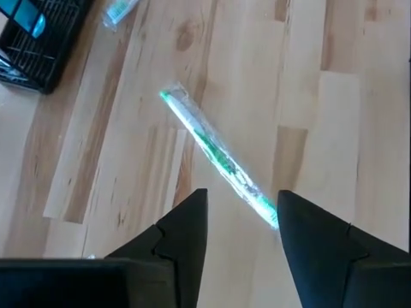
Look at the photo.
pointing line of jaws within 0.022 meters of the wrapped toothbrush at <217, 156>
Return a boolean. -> False
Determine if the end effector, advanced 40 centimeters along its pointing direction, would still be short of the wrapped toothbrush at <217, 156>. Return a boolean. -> False
